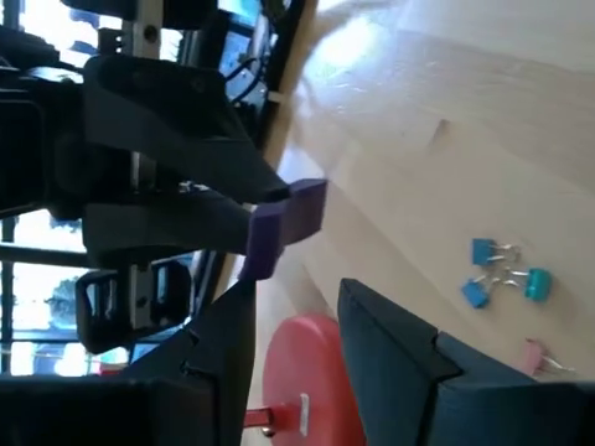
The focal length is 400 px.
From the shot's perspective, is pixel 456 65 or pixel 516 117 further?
pixel 456 65

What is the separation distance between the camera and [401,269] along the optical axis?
0.30 metres

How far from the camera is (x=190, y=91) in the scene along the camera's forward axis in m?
0.16

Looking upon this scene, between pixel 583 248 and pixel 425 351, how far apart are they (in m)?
0.17

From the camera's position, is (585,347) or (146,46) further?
(585,347)

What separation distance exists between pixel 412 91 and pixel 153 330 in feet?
0.82

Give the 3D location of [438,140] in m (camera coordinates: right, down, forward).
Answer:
(0.096, -0.057, 0.285)

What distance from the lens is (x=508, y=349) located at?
222 millimetres

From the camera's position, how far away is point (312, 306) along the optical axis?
0.40 meters

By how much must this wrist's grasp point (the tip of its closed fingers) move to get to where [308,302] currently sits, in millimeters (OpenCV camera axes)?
(10, 62, 303)

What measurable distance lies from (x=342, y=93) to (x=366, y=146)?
0.258ft

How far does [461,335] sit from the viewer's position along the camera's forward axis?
0.25 metres

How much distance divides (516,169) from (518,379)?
19.9 cm

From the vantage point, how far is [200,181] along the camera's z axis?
128 mm

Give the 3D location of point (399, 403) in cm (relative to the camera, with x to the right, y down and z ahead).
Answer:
(1.8, 3.2, 7.3)

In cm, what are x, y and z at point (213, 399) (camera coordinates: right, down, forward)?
(-1.2, 2.5, 5.6)

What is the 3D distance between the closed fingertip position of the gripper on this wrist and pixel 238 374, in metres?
0.04

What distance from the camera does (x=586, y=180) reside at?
0.20 meters

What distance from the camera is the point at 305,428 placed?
0.34 metres

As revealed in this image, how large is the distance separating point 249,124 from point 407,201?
32.4 centimetres

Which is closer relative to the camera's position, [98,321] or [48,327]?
[98,321]

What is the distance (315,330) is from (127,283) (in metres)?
0.20

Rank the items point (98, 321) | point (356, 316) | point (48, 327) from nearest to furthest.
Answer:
point (356, 316) < point (98, 321) < point (48, 327)

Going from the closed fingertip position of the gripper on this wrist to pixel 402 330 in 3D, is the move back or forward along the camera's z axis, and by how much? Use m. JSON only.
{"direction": "back", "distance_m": 0.034}

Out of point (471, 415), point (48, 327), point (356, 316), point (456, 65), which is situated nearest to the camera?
point (471, 415)

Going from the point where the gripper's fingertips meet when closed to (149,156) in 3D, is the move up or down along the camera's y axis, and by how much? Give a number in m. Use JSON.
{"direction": "up", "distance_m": 0.044}

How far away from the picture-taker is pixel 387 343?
0.252 feet
